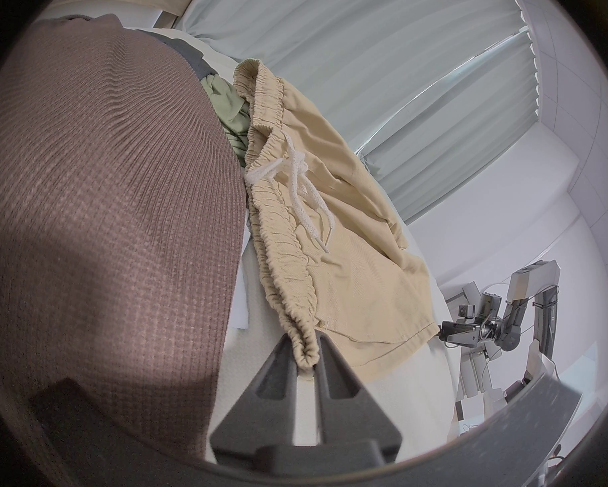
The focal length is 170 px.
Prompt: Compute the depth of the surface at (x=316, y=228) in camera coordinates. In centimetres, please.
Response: 15.1 centimeters

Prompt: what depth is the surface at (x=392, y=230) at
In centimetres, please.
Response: 25.5 centimeters

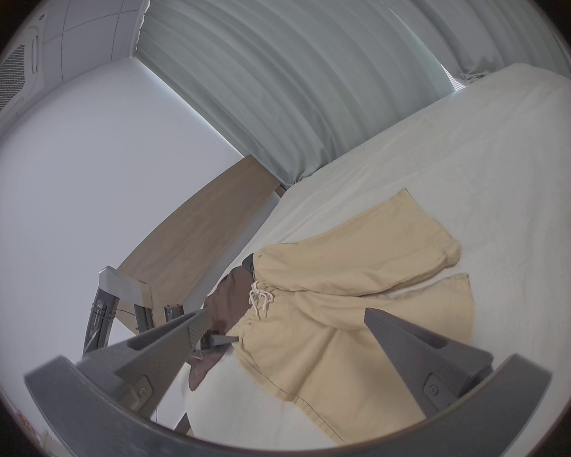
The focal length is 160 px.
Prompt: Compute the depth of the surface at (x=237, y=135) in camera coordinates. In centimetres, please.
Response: 127.0 centimeters

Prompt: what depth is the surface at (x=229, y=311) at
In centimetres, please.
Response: 45.0 centimeters

